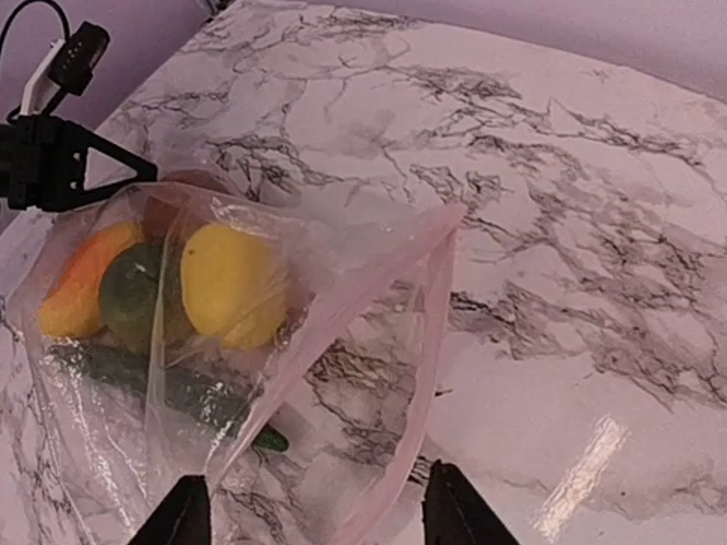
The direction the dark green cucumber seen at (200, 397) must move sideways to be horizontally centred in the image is right.
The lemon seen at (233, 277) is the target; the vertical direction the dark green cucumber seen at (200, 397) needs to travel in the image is up.
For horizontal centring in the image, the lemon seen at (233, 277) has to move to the right.
